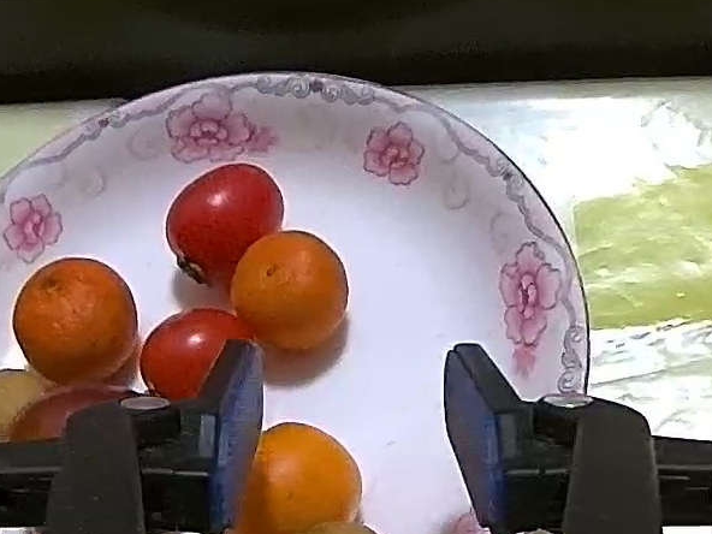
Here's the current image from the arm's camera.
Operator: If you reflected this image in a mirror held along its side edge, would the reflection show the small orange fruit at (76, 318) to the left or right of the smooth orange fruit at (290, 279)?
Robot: right
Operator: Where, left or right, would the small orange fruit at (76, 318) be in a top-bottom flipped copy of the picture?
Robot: left
